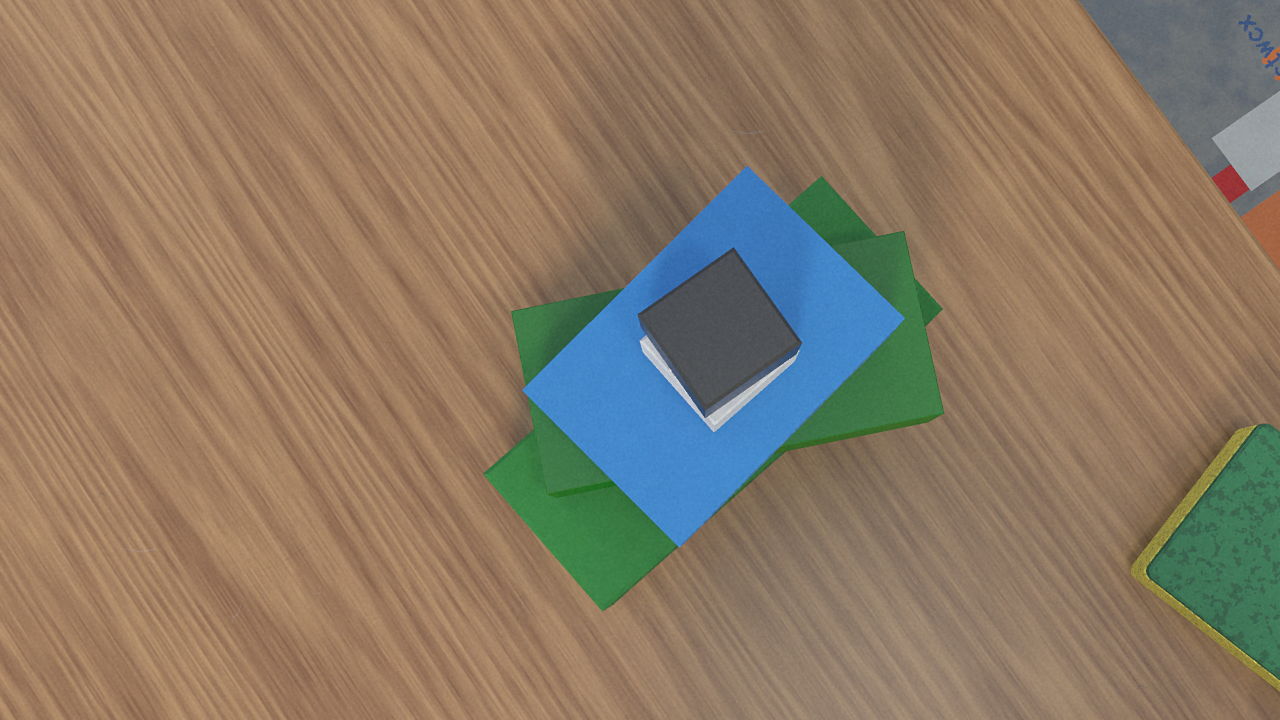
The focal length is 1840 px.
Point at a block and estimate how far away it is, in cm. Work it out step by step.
Location: (655, 416)
Edge pixels: (601, 468), (826, 243)
Span in pixels = √((826 - 601)² + (468 - 243)²) = 318 px
Real span ≈ 8.9 cm
Distance from the camera = focal length · real span / span in pixels = 1840 · 8.9 / 318 = 51.5 cm
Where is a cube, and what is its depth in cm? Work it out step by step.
Location: (719, 332)
Edge pixels: (684, 282), (755, 382)
Span in pixels = √((755 - 684)² + (382 - 282)²) = 123 px
Real span ≈ 3.0 cm
Distance from the camera = focal length · real span / span in pixels = 1840 · 3.0 / 123 = 44.9 cm
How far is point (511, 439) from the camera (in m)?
0.678
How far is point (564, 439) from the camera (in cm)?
56.0
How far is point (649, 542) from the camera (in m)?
0.597
